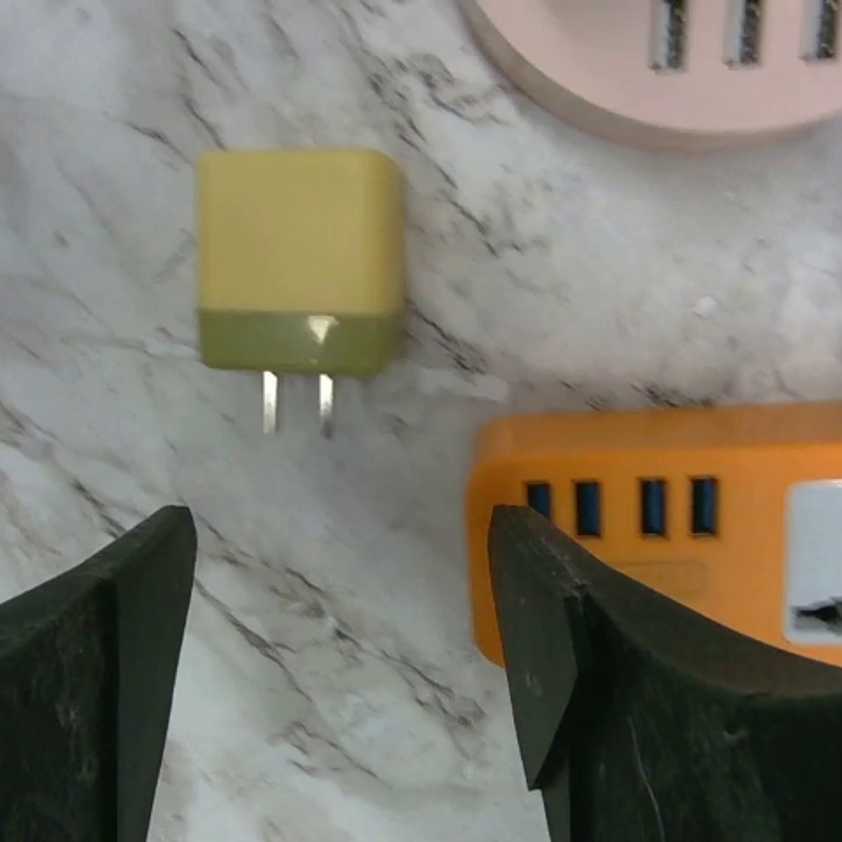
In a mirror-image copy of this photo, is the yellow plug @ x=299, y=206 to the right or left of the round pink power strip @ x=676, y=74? right
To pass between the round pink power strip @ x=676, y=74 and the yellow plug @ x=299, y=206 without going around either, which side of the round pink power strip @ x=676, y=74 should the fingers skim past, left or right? left
